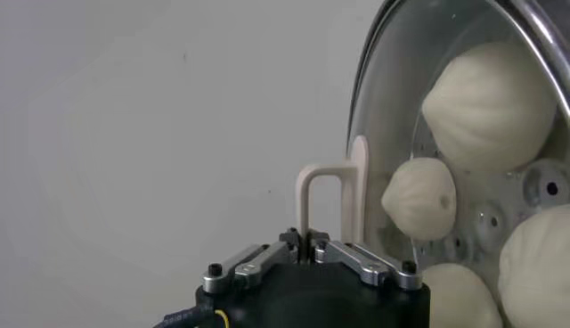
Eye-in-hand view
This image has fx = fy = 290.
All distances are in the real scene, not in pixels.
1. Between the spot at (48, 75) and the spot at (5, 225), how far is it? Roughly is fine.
approx. 29 cm
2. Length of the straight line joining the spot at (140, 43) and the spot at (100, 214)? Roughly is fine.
approx. 31 cm
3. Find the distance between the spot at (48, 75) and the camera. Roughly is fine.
approx. 49 cm
